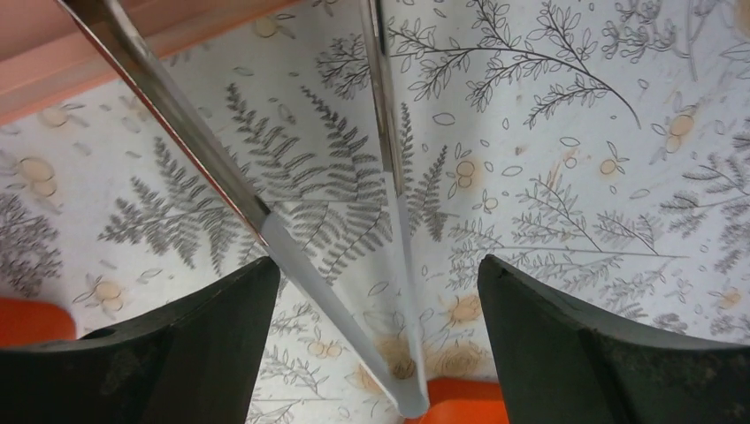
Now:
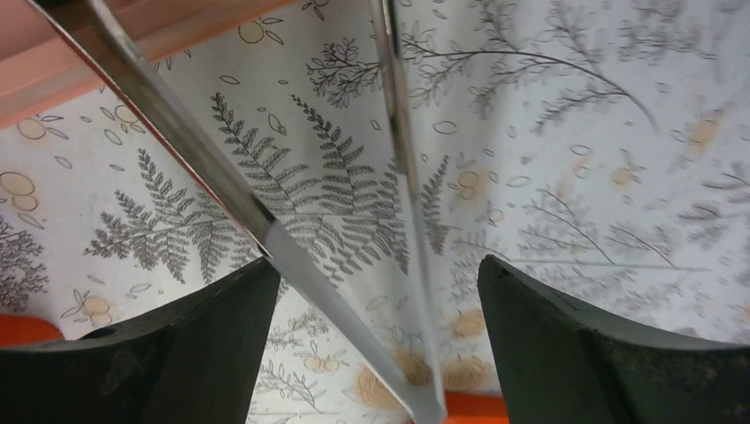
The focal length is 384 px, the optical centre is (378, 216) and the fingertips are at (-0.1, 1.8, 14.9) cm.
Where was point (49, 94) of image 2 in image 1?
[71, 82]
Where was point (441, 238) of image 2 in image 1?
[440, 225]
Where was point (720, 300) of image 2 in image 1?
[700, 287]
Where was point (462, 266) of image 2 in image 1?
[459, 252]
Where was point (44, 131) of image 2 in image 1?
[66, 118]
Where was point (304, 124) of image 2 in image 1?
[313, 115]
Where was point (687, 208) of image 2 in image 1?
[668, 197]
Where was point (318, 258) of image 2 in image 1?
[323, 244]
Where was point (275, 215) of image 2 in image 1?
[275, 206]
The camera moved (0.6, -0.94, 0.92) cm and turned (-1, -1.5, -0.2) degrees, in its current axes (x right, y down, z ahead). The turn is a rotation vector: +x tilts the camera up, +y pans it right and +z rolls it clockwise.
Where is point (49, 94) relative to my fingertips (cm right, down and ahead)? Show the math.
Match in image 1: (71, 82)
Lens distortion: small
Without the rotation = (71, 82) rotated by (1, 1.5, 0.2) degrees = (86, 76)
Disparity in x = 86 - 49 = 37 px
Pixels from centre = 86 - 378 = -292 px
Depth = (focal length * move right - pixels from centre * move ahead) / disparity = (384 * 0.6 - (-292) * 0.92) / 37 = (230.4 - (-268.64)) / 37 = 499.04 / 37 = 13.5 cm
Right of the camera: about -11.8 cm
Down from the camera: about -4.4 cm
From the fingertips = (right, down, depth) - fingertips = (-11.8, -4.4, 13.5) - (-0.1, 1.8, 14.9) = (-11.7, -6.2, -1.4) cm
If I closed now, would that point be between the fingertips? no
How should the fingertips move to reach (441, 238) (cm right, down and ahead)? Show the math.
Match in image 1: (440, 225)
Lens distortion: small
Without the rotation = (440, 225) rotated by (1, 1.5, 0.2) degrees = (450, 219)
Disparity in y = 219 - 238 = -19 px
Pixels from centre = 219 - 216 = 3 px
Depth = (focal length * move down - pixels from centre * move ahead) / disparity = (384 * (-0.94) - 3 * 0.92) / (-19) = (-360.96 - 2.76) / (-19) = -363.72 / (-19) = 19.1 cm
Right of the camera = (x - centre x) * depth / focal length = (441 - 378) * 19.1 / 384 = 3.1 cm
Down from the camera = (y - centre y) * depth / focal length = (238 - 216) * 19.1 / 384 = 1.1 cm
From the fingertips = (right, down, depth) - fingertips = (3.1, 1.1, 19.1) - (-0.1, 1.8, 14.9) = (3.2, -0.7, 4.2) cm
If I closed now, would that point be between the fingertips? no
